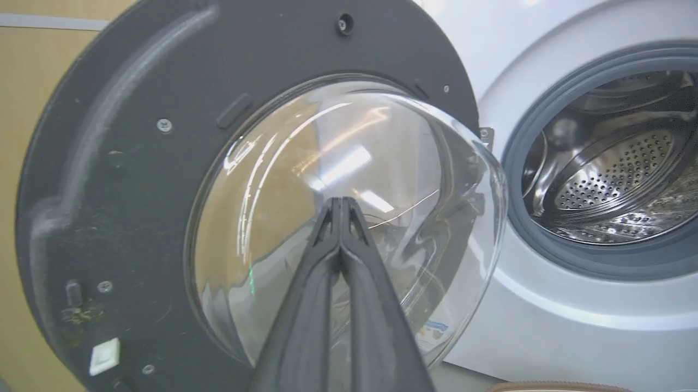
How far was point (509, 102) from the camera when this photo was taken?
373 millimetres

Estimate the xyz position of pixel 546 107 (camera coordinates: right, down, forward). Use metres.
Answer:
(0.278, -0.115, 0.353)

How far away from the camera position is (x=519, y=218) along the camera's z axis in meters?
0.42

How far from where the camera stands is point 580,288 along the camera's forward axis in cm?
41.8

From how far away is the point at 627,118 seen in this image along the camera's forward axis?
526 millimetres

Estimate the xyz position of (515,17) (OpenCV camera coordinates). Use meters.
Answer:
(0.216, -0.221, 0.321)

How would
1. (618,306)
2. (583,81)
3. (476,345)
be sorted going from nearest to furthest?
(583,81) < (618,306) < (476,345)

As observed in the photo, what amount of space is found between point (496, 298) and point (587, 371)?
8.34 inches

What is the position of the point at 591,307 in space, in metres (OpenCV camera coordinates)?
(0.415, 0.197, 0.420)

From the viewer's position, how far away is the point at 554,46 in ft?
1.06

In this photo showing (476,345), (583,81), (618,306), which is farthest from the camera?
(476,345)

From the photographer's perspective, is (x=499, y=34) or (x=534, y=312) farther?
(x=534, y=312)

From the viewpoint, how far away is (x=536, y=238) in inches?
16.71

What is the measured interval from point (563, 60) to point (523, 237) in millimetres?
270

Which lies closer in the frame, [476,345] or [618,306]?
[618,306]

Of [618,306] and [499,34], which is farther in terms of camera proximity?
[618,306]

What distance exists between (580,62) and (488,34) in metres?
0.12

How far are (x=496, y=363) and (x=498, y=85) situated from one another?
1.761 feet

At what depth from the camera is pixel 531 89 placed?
0.36m

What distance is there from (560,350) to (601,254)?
0.629 feet

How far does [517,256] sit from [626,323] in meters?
0.19

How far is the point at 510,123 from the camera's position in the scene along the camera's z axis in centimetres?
38.2

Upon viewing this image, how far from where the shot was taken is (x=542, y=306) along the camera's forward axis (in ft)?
1.45
